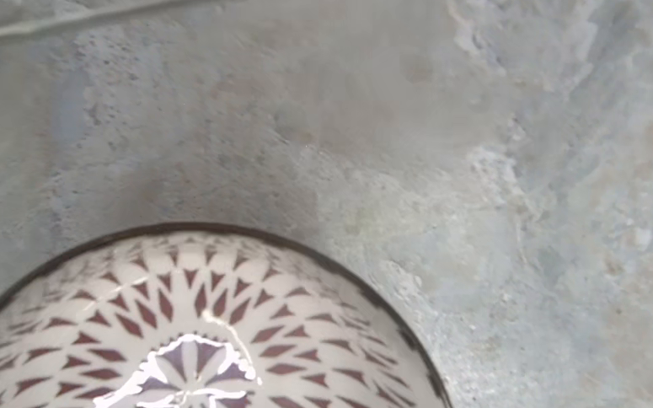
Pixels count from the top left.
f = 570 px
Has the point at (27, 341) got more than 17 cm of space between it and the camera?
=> nope
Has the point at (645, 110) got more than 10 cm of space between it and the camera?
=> yep
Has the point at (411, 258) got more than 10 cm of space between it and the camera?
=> yep
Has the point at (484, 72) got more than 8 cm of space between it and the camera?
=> yep
